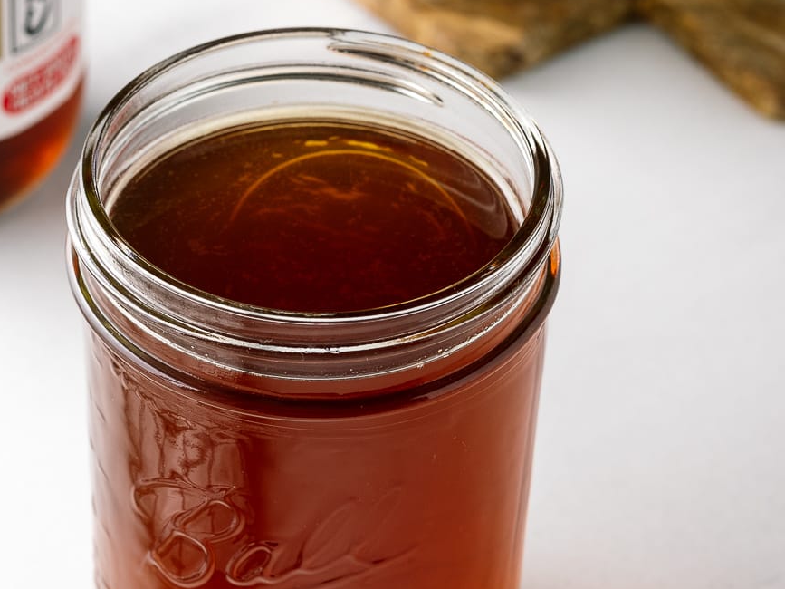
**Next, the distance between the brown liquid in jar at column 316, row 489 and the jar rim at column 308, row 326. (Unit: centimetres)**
about 3.9 cm

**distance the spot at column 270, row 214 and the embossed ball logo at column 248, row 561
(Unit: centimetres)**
about 6.2 cm

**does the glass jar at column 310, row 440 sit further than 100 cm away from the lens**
no

